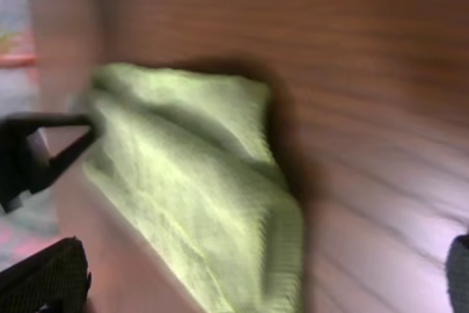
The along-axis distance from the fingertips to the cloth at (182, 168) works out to 3.7 in.
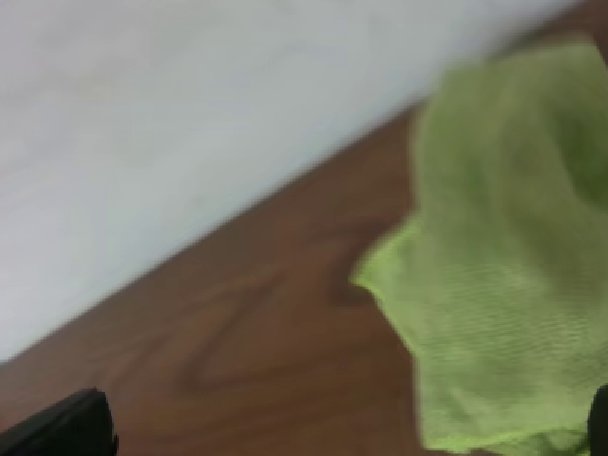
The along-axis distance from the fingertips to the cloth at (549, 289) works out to 3.1 in.
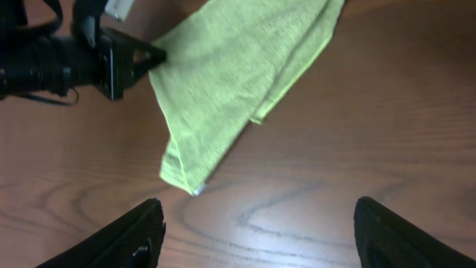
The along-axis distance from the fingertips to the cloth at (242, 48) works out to 10.5 in.
